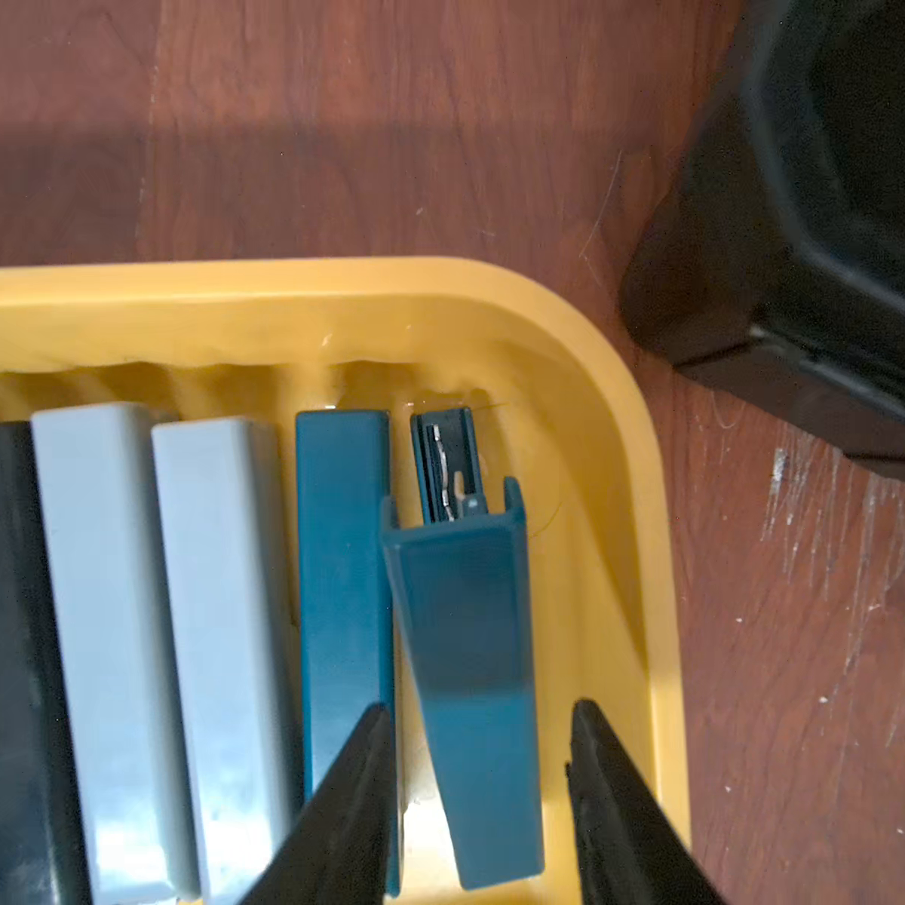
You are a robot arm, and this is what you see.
Expressed in the hand's own frame, the displacement to the yellow storage box at 256,299 is 0.053 m to the left, 0.065 m up and 0.051 m forward.
The axial distance from the jaws to the toolbox at 467,666 is 0.023 m.
Compared with the fingertips, the toolbox at 467,666 sits off to the side by 0.006 m to the left.
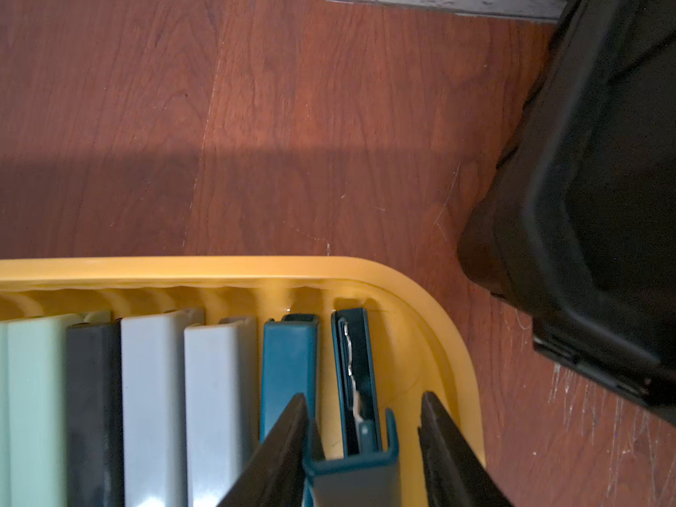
Expressed in the hand's own frame, the displacement to the black toolbox at 655,175 is 0.048 m to the right, 0.077 m up and 0.014 m back.
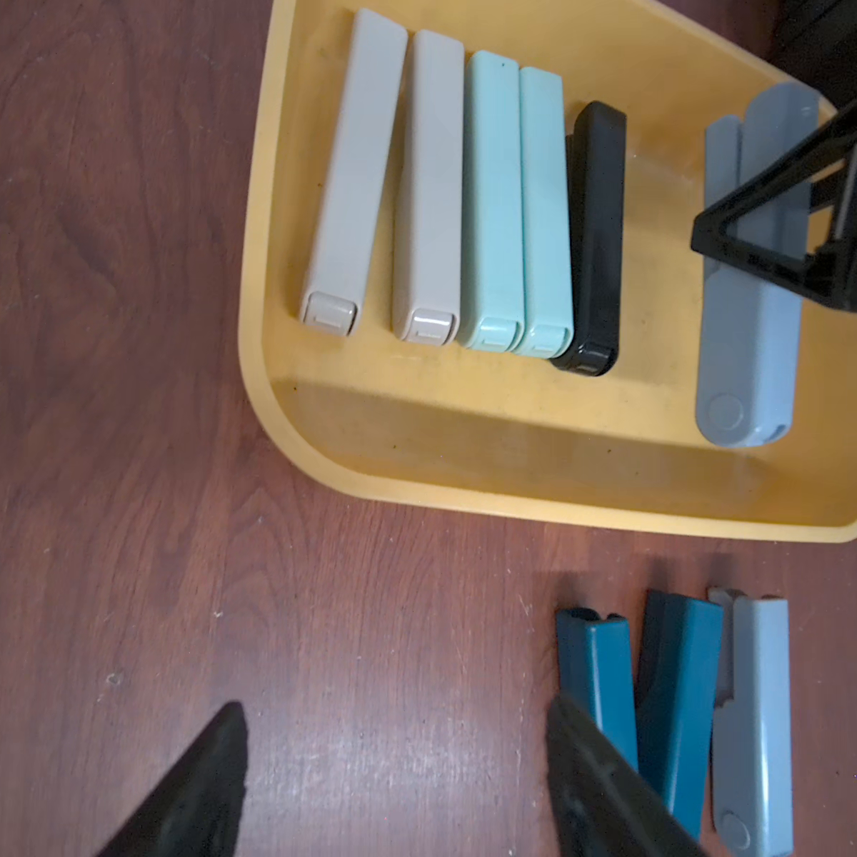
Expressed in the hand's own frame, the displacement to the grey bar at 747,356 is 0.151 m to the right, 0.021 m up and 0.140 m forward.
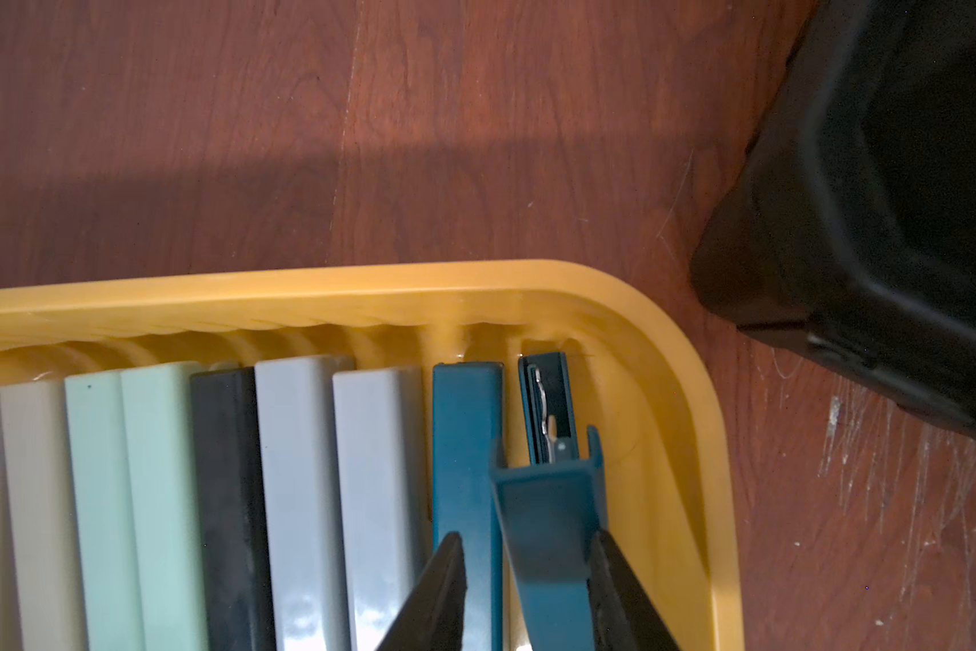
Expressed in the hand's own frame, the displacement to the black toolbox at 920,207 is 0.057 m to the right, 0.079 m up and 0.003 m back.
